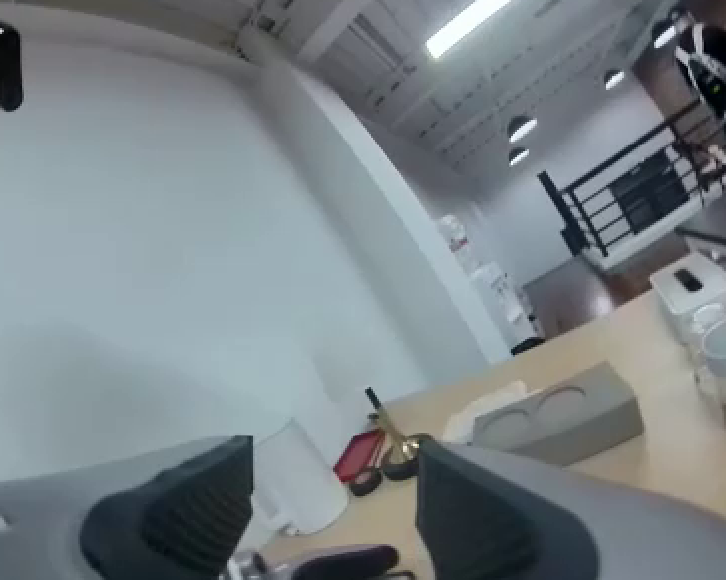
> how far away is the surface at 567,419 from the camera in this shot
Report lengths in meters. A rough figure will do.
0.3 m
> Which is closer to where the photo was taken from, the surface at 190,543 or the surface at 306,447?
The surface at 190,543
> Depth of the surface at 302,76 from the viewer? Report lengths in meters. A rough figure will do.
1.4 m
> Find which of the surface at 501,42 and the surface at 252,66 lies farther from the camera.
The surface at 501,42
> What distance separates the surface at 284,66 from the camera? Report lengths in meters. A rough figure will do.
1.4 m
